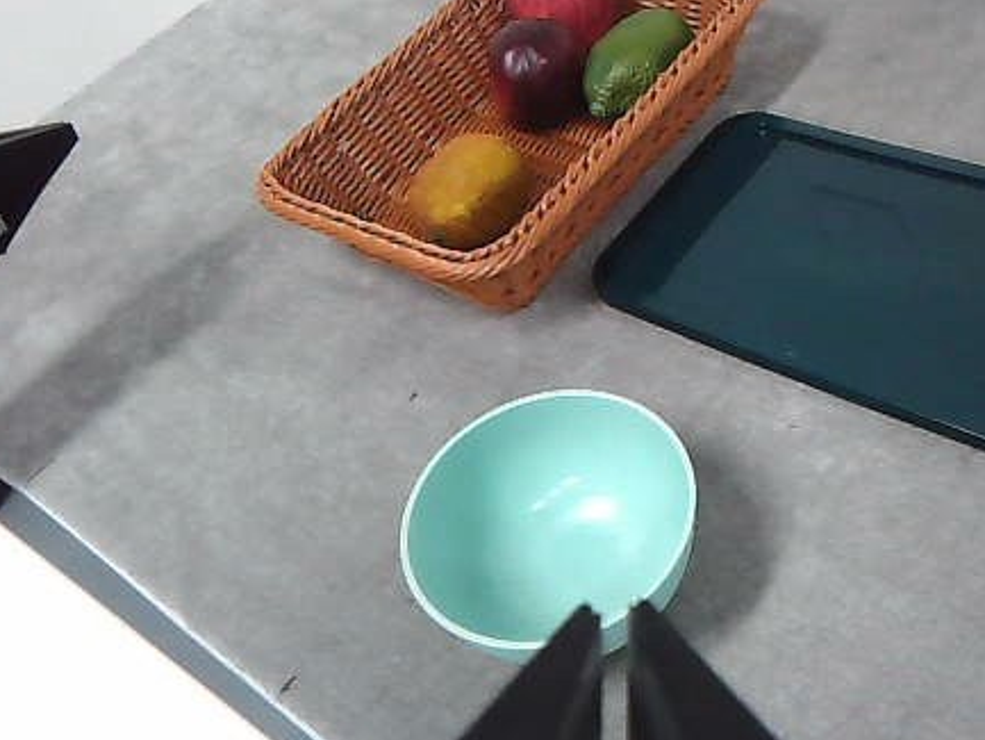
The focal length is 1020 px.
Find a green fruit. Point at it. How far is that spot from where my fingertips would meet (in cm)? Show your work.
Where the fingertips would meet: pixel (617, 637), depth ≈ 12.3 cm
Green fruit: pixel (638, 58), depth ≈ 58.3 cm
Ahead = object depth − fingertip depth = 58.3 − 12.3 = 46.0 cm
Right of the fingertips ≈ 1.5 cm
Down from the fingertips ≈ -21.9 cm
Total distance = √(ahead² + right² + down²) = √(46.0² + 1.5² + (-21.9)²) = 51.0 cm
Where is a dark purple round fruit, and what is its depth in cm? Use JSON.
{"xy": [535, 69], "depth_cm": 59.6}
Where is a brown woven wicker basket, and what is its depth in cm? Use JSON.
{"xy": [435, 121], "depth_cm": 64.8}
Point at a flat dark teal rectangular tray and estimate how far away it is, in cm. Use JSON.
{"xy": [911, 283], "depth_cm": 50.3}
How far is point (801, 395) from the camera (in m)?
0.479
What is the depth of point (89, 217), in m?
0.700
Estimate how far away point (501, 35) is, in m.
0.608
